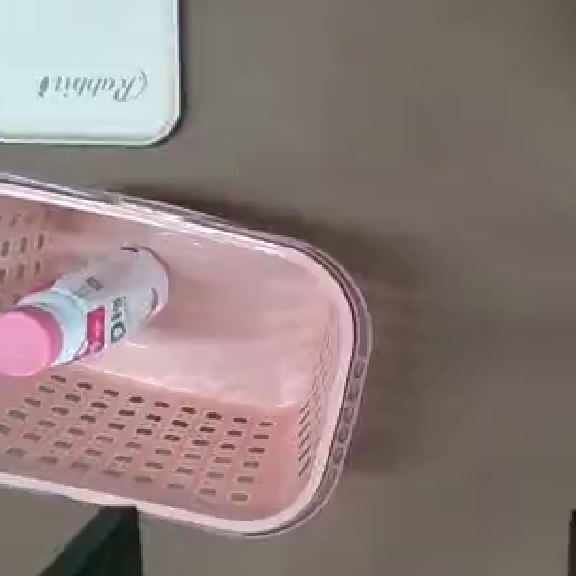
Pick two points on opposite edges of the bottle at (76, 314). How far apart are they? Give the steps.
Actual span ≈ 5.4 cm
Opposite edges: (57, 278), (97, 353)
Span in the image = sqrt((97 - 57)^2 + (353 - 278)^2) = 85 px
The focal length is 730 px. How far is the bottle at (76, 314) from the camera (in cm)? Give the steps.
Depth = focal length * actual span / span in the image = 730 * 5.4 / 85 = 46.4 cm
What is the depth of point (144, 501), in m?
0.474
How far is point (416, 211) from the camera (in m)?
0.615
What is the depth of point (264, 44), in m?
0.588
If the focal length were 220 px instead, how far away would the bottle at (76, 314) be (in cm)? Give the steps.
Depth = focal length * actual span / span in the image = 220 * 5.4 / 85 = 14.0 cm
